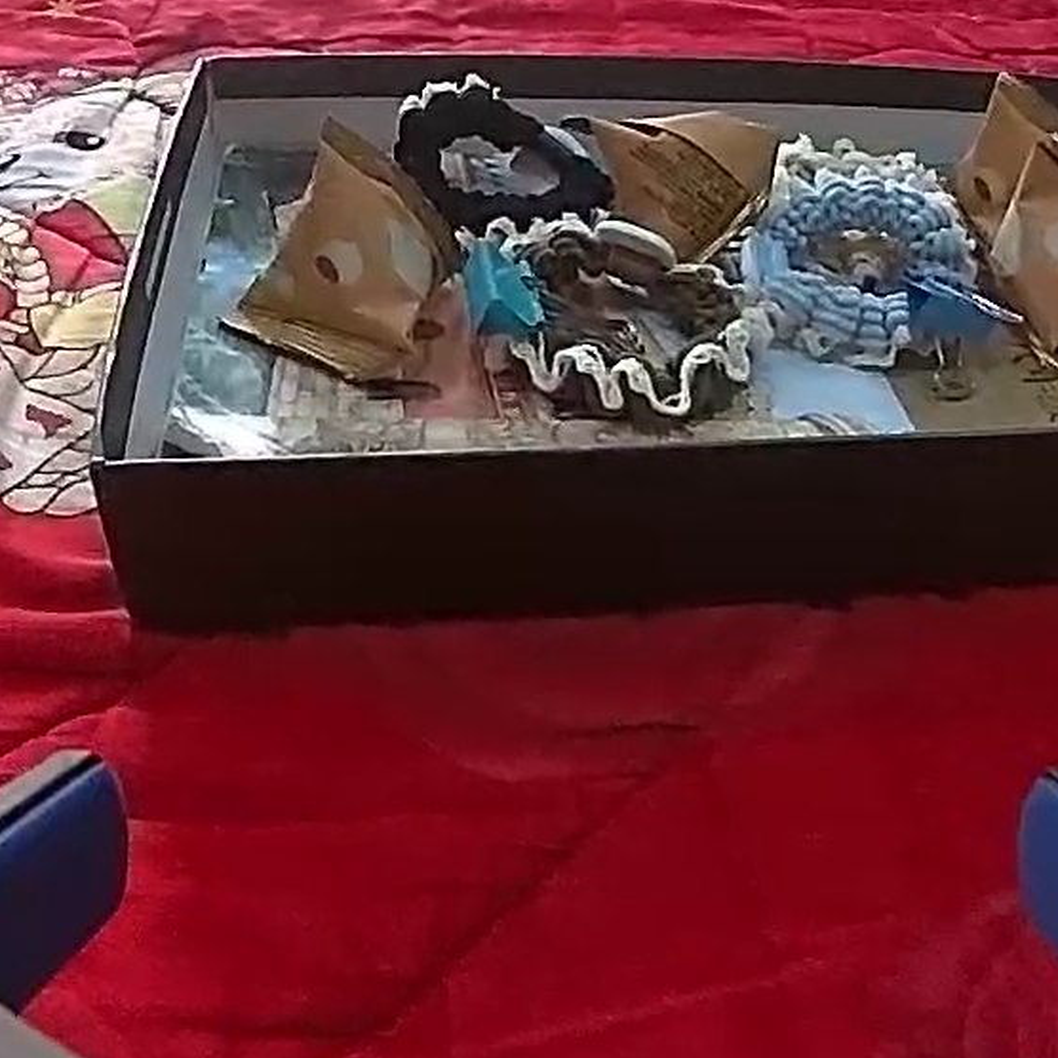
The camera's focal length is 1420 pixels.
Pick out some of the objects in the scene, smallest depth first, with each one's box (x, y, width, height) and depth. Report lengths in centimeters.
1. brown paper packet: [225, 122, 235, 262], 33.6 cm
2. brown paper packet: [580, 110, 200, 153], 38.3 cm
3. blue hair scrunchie: [742, 171, 232, 196], 39.4 cm
4. black hair scrunchie: [392, 74, 223, 160], 41.2 cm

